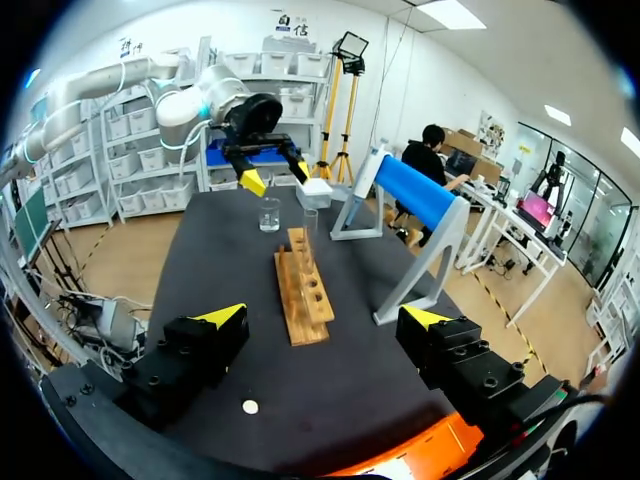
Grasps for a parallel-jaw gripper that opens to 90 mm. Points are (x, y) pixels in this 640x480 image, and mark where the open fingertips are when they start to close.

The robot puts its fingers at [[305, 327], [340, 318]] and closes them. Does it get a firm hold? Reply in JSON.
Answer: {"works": false, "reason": "off_balance"}

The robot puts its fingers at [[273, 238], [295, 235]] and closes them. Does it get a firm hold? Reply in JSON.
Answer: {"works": false, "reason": "slips"}

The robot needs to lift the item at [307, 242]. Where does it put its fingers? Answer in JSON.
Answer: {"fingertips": [[295, 225], [319, 223]]}

